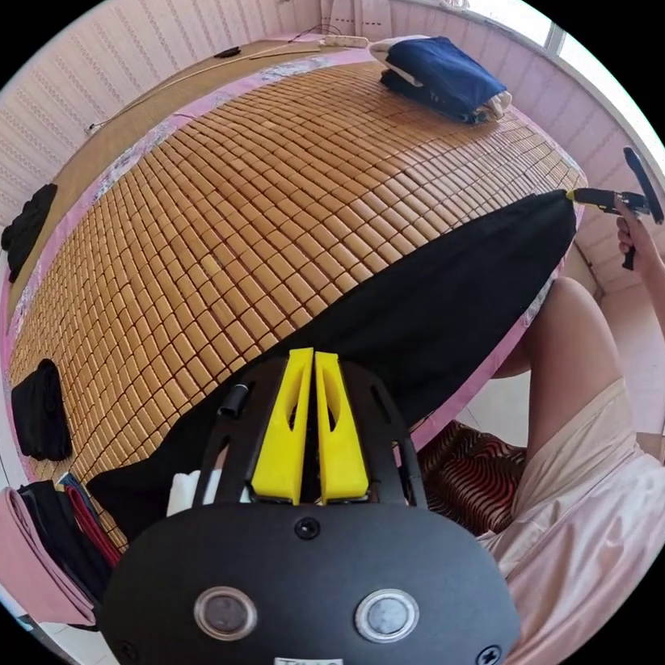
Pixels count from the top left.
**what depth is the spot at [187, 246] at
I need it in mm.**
354 mm

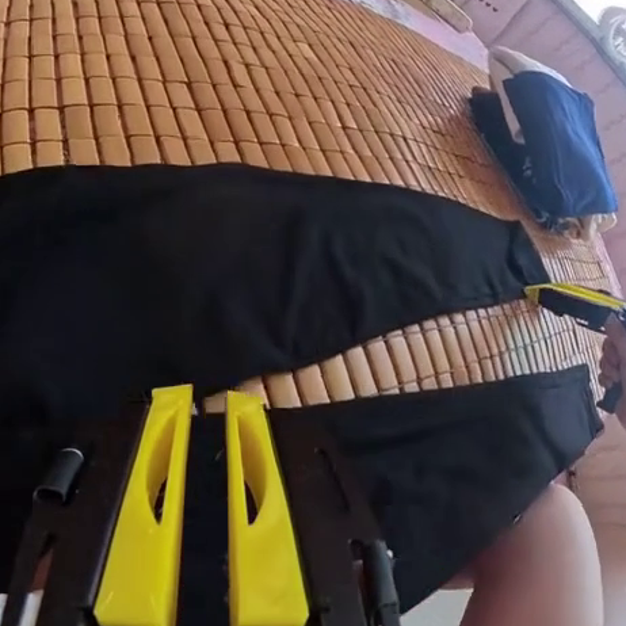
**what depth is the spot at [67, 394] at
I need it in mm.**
202 mm

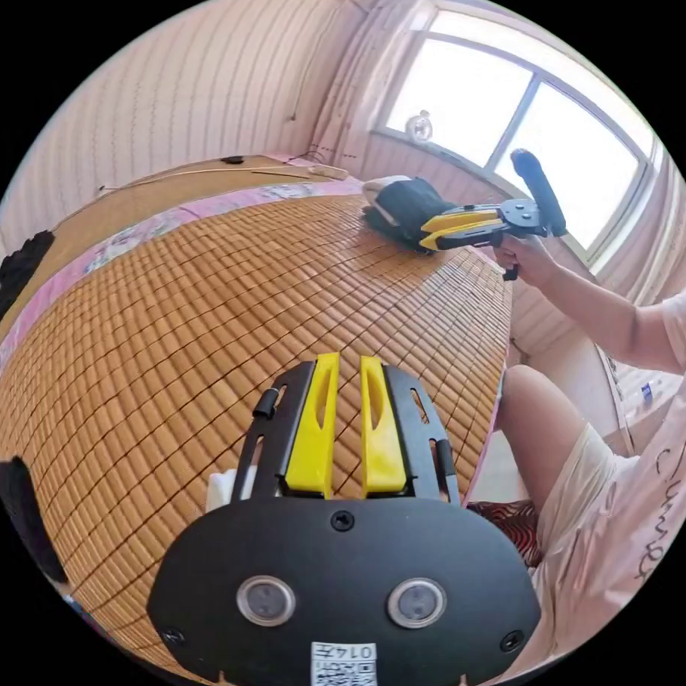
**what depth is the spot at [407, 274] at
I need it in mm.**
605 mm

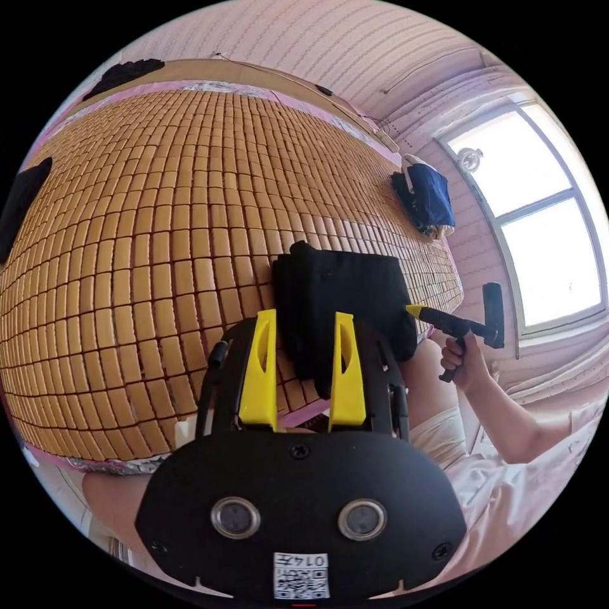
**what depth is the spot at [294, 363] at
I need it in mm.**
245 mm

